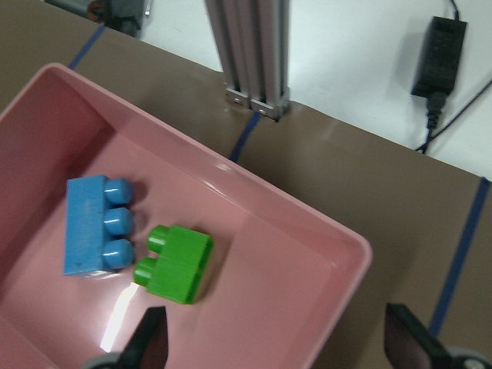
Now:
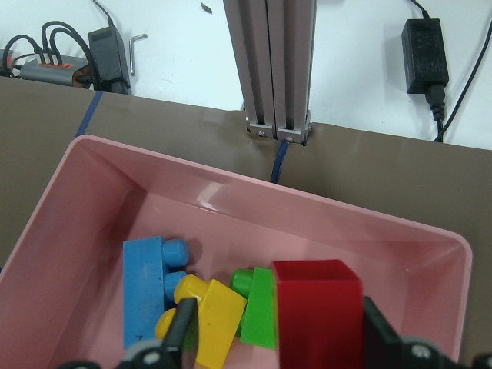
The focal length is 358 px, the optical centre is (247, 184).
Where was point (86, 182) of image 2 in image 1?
[54, 109]
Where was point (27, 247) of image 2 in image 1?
out of view
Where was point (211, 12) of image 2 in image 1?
out of view
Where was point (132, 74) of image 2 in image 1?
[147, 15]
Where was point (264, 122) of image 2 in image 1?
[240, 90]
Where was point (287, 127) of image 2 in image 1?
[261, 99]
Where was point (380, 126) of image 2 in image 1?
[370, 121]
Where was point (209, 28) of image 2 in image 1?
out of view
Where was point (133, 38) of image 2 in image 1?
out of view
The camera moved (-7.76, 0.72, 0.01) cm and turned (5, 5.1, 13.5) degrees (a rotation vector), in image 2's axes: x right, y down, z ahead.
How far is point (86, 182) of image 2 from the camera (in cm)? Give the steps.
Same point in image 1: (54, 109)
Lens distortion: small
Without the rotation = (54, 109) rotated by (-5, -5.1, -13.5) degrees = (4, 190)
Parallax in x = 4 − 86 = -82 px
Pixels from centre = 4 − 247 = -243 px
Depth = (focal length × move right − pixels from centre × move ahead) ÷ parallax = (358 × (-7.76) − (-243) × 0.01) ÷ (-82) = (-2778.08 − (-2.43)) ÷ (-82) = -2775.65 ÷ (-82) = 33.8 cm
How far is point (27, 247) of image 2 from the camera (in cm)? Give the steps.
Same point in image 1: out of view, so can't triangulate
Depth by eye ≈ 28.7 cm
